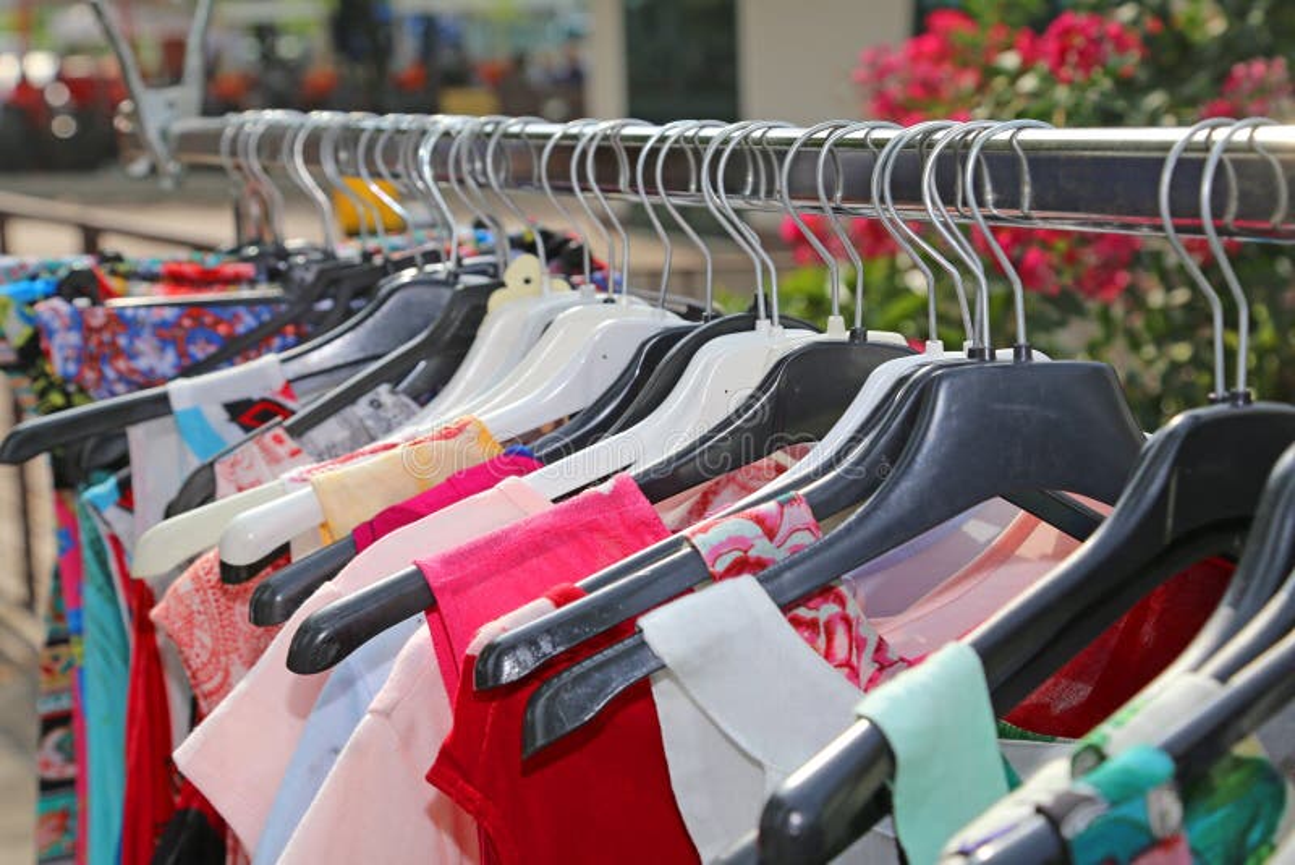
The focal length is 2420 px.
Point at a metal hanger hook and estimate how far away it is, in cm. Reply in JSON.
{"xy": [1222, 250], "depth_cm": 100.0}
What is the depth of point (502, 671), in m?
0.982
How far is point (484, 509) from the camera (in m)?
1.162
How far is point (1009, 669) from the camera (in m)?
0.925
